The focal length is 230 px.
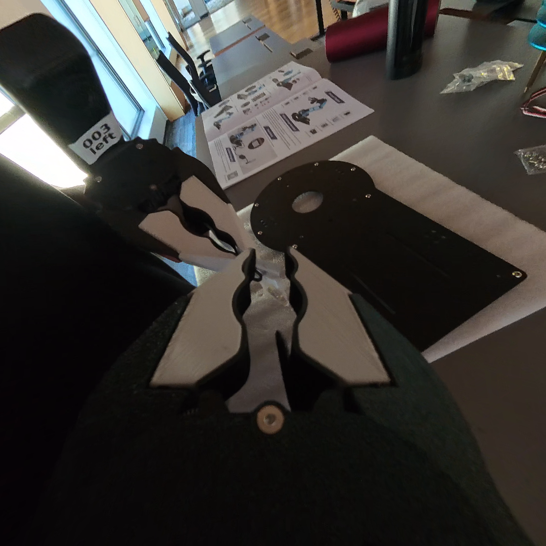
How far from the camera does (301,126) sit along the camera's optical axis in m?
0.424

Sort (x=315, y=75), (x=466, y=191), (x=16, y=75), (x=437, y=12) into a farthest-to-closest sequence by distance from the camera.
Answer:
1. (x=315, y=75)
2. (x=437, y=12)
3. (x=466, y=191)
4. (x=16, y=75)

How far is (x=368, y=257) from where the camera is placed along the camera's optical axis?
0.224 m

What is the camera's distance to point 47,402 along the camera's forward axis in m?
0.142

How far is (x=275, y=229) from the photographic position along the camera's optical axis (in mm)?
290

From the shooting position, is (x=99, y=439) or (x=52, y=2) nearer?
(x=99, y=439)

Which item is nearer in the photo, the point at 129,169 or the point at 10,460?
the point at 10,460

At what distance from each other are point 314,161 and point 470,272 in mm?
262

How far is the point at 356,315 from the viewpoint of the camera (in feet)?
0.277

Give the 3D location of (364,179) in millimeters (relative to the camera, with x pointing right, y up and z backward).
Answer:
(112, 114, -281)

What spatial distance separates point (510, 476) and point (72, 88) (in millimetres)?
333

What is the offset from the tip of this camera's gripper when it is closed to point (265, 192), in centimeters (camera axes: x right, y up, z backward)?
(-1.1, 10.2, -18.4)

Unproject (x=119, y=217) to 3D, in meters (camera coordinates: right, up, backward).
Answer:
(-0.118, 0.043, -0.177)

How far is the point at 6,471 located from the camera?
0.409 feet

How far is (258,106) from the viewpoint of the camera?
1.731 ft

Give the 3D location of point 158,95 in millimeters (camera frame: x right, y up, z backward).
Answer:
(-1926, 2993, -3855)

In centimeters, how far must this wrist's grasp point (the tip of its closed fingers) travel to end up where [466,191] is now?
22.7

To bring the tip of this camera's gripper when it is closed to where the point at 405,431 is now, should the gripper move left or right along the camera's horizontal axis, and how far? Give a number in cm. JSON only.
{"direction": "right", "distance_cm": 3.1}

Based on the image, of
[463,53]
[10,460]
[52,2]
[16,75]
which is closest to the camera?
[16,75]

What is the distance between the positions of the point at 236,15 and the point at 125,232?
632.0 cm

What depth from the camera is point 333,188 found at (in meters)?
0.291

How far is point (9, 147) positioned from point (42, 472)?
2.599 metres

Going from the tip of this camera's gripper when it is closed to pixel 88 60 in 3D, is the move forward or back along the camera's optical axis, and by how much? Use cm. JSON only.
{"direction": "back", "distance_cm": 2.8}

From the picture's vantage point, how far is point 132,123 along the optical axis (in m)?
3.487

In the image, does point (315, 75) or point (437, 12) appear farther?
point (315, 75)

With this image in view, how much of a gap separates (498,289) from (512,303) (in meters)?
0.014

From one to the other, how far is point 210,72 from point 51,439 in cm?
412.3
